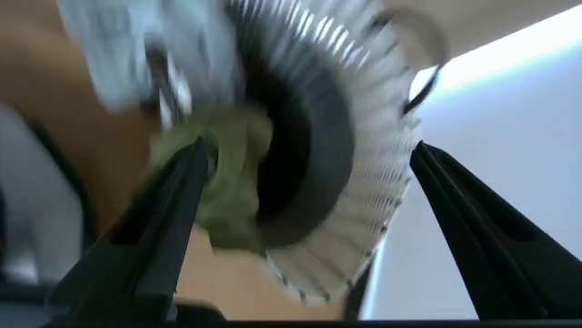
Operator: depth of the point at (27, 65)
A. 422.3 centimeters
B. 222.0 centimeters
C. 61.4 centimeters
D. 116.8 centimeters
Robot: C. 61.4 centimeters
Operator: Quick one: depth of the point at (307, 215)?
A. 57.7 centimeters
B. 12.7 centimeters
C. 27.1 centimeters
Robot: A. 57.7 centimeters
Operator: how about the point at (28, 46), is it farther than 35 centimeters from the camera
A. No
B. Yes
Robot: B. Yes
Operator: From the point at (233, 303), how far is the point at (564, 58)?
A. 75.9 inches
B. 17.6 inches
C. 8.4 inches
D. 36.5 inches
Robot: D. 36.5 inches
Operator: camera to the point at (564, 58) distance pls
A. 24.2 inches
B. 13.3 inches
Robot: A. 24.2 inches
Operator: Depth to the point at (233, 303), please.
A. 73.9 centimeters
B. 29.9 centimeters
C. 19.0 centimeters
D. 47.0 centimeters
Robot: A. 73.9 centimeters
